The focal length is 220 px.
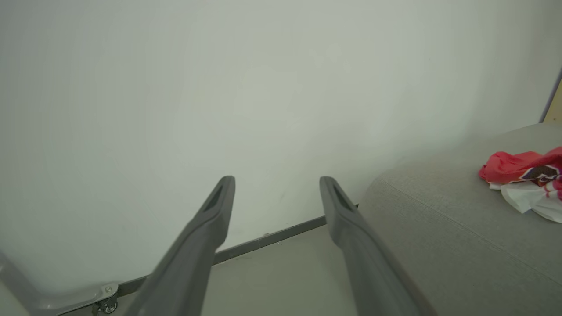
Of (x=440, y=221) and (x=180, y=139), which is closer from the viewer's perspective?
(x=440, y=221)

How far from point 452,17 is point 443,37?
72 millimetres

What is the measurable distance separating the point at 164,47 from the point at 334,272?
77.8cm

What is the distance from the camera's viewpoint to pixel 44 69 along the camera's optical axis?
0.402 metres

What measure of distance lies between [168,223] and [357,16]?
81.9cm

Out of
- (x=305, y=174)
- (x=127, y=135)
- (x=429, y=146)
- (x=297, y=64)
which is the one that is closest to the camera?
(x=127, y=135)

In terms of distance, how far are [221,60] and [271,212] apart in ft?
1.664

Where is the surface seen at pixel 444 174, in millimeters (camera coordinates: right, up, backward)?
(385, -51, -502)

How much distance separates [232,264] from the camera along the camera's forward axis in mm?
725

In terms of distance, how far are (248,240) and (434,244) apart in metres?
0.557

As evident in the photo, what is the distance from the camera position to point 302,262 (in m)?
0.718

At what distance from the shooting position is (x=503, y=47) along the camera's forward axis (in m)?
0.956

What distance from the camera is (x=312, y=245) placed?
776mm

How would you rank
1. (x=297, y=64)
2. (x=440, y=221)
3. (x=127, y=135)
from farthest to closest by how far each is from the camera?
(x=297, y=64) > (x=127, y=135) > (x=440, y=221)

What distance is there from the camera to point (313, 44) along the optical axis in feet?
1.965

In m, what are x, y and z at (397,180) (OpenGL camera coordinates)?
(0.285, -0.070, -0.529)

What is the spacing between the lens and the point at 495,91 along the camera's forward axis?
105.7cm

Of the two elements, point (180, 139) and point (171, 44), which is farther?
point (180, 139)

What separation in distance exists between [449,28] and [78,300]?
58.31 inches

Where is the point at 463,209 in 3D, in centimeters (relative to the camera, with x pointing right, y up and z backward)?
(34.7, -10.8, -40.0)

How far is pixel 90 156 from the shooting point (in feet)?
1.599

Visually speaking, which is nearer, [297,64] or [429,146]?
[297,64]

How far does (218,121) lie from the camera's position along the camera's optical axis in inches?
22.69
